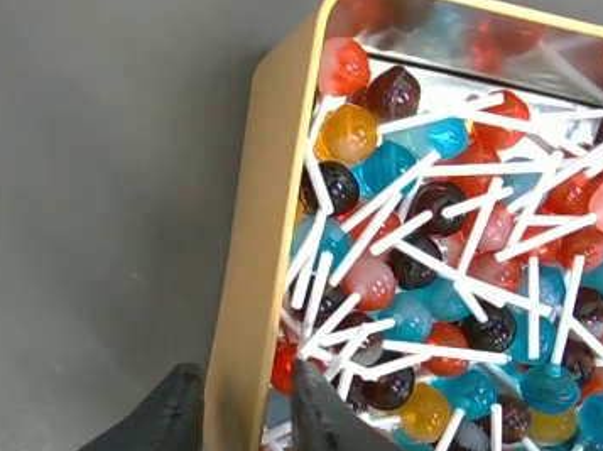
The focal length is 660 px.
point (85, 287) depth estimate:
16.2 cm
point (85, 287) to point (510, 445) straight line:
12.2 cm
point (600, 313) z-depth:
18.7 cm
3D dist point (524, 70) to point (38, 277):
13.2 cm
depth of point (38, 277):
15.8 cm
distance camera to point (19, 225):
15.7 cm
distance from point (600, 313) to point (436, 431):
5.7 cm
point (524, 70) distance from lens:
17.4 cm
